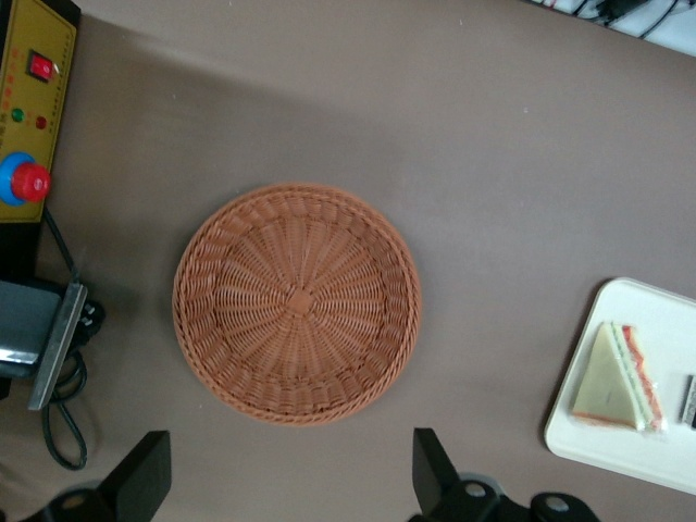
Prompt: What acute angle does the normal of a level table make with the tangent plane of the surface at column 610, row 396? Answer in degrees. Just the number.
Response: 10

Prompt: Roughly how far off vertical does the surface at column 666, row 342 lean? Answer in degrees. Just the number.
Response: 90

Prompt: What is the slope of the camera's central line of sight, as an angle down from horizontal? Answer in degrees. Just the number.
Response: 84

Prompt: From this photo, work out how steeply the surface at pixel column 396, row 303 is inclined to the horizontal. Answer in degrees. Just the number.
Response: 50

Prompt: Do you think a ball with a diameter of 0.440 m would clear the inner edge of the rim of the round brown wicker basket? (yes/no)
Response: No.

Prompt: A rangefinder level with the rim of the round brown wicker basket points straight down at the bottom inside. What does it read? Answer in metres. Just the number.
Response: 0.038

